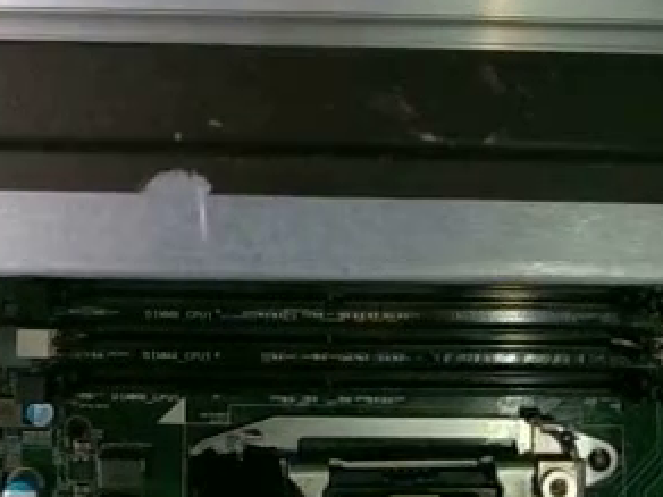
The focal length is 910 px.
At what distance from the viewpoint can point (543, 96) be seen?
0.07 metres

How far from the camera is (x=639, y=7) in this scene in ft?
0.86

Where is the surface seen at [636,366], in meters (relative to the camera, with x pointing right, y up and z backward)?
(0.071, -0.027, -0.232)

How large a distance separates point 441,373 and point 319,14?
0.10 meters

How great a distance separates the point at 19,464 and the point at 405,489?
0.298ft

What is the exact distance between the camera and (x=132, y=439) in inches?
8.56

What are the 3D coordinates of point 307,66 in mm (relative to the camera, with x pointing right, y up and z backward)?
(-2, 14, -70)

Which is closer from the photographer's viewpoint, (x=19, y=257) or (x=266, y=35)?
(x=19, y=257)

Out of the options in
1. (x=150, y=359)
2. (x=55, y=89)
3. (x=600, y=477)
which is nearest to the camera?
(x=55, y=89)

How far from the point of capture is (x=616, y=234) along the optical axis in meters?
0.08

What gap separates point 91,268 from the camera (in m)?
0.07

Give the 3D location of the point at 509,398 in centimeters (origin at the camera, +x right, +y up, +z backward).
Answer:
(4.2, -3.5, -23.2)

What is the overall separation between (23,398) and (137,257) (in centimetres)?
14.0

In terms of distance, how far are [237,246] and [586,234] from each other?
2.8 cm

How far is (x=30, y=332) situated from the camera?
193 mm

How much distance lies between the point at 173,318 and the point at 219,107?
0.15m

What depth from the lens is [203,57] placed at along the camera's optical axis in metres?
0.07

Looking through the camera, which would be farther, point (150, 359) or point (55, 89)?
point (150, 359)

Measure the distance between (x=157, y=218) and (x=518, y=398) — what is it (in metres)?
0.18

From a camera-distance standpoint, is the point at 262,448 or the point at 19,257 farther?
the point at 262,448

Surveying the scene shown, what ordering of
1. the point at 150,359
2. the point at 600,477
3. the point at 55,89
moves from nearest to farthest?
the point at 55,89, the point at 150,359, the point at 600,477

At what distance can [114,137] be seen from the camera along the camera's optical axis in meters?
0.07

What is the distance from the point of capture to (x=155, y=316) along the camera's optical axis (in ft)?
0.71
